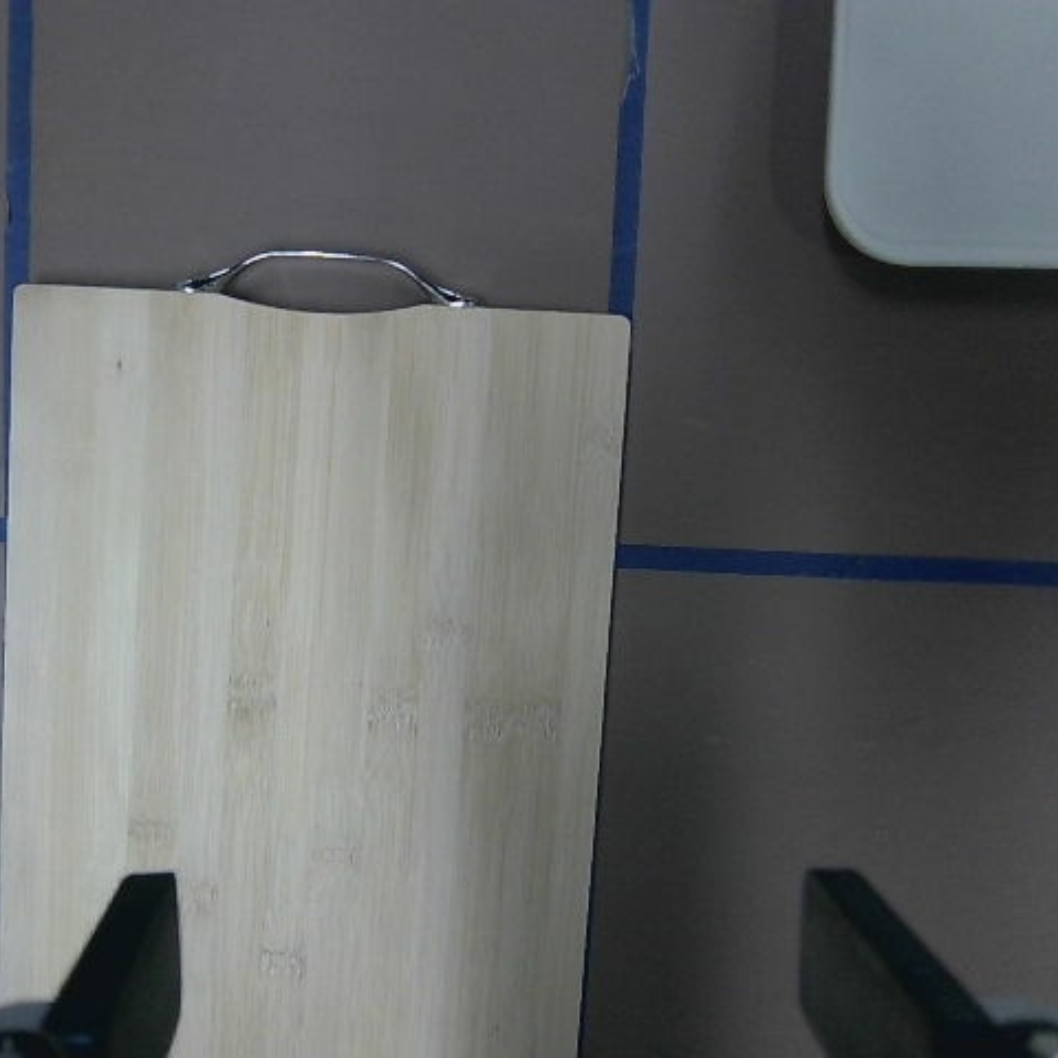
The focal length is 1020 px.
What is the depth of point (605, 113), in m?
0.398
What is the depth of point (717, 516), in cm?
41.0
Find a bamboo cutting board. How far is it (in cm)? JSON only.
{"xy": [311, 538], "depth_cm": 40.7}
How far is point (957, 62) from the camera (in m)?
0.389
